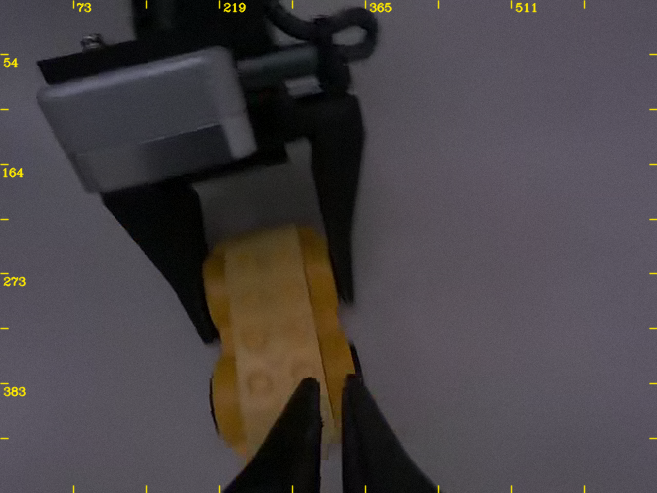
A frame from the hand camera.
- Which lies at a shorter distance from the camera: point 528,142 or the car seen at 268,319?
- The car seen at 268,319.
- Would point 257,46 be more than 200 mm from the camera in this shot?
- No.
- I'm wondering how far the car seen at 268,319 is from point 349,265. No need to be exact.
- About 43 mm.
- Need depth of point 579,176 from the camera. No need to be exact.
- About 223 mm.
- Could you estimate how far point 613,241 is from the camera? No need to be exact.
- About 207 mm.
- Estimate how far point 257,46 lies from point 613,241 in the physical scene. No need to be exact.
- About 197 mm.
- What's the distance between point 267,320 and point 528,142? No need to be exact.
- About 185 mm.
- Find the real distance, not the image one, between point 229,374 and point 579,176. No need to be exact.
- About 211 mm.
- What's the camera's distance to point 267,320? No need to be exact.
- About 156 mm.
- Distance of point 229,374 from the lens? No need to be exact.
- About 154 mm.
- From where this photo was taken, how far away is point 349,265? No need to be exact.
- About 175 mm.
